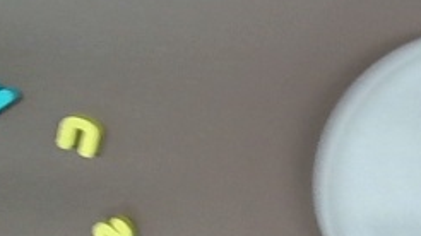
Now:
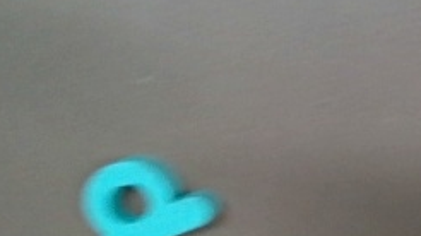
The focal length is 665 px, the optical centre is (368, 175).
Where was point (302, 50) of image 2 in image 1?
[33, 17]
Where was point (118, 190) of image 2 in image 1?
out of view
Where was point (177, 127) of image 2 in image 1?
out of view
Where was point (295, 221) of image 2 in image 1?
[52, 92]
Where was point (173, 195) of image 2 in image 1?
out of view
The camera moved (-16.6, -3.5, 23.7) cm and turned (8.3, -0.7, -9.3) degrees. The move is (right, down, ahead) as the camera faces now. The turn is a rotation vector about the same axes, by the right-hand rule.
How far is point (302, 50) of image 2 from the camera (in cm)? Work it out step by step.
In image 1: (33, 17)
Lens distortion: small
With the camera's turn undone = (33, 17) rotated by (-8.3, 0.7, 9.3) degrees = (74, 67)
Disparity in x = 74 − 302 = -228 px
Pixels from centre = 74 − 368 = -294 px
Depth = (focal length × move right − pixels from centre × move ahead) ÷ disparity = (665 × (-16.6) − (-294) × 23.7) ÷ (-228) = (-11039 − (-6967.8)) ÷ (-228) = -4071.2 ÷ (-228) = 17.9 cm
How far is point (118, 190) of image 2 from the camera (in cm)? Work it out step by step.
In image 1: out of view, so can't triangulate
Depth by eye ≈ 17.8 cm
